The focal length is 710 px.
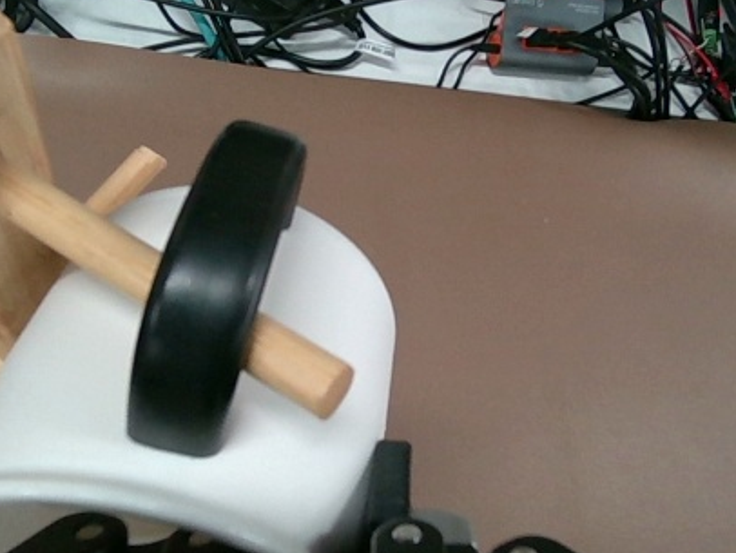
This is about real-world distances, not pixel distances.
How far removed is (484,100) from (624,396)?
0.26 metres

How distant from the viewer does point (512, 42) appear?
0.57 meters

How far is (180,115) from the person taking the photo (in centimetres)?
49.5

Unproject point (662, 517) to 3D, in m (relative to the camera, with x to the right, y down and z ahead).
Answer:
(0.201, 0.165, 0.476)

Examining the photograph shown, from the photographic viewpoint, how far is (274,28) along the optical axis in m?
0.54

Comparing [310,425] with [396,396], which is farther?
[396,396]

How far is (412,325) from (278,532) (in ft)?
1.22

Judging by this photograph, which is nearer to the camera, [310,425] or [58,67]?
[310,425]

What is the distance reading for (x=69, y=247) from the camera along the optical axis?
0.13m

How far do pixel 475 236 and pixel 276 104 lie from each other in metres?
0.18

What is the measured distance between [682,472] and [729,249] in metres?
0.20

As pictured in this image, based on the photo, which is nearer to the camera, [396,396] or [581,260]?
[396,396]

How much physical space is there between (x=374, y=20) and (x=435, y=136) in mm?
122

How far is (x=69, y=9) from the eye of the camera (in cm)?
51.4

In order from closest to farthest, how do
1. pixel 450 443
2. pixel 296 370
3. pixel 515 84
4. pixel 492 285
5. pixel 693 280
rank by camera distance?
pixel 296 370 → pixel 450 443 → pixel 492 285 → pixel 693 280 → pixel 515 84

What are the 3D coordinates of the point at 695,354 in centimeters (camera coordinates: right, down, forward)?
(25.1, 6.0, 52.9)

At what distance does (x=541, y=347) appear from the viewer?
1.642 ft

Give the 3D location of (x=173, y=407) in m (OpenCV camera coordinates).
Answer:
(-0.029, 0.019, 0.106)

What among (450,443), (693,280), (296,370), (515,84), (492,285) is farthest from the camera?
(515,84)

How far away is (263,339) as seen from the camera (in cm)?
11.6

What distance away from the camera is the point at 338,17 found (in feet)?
1.82

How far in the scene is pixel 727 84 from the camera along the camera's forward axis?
25.03 inches

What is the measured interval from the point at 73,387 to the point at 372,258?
0.38 metres
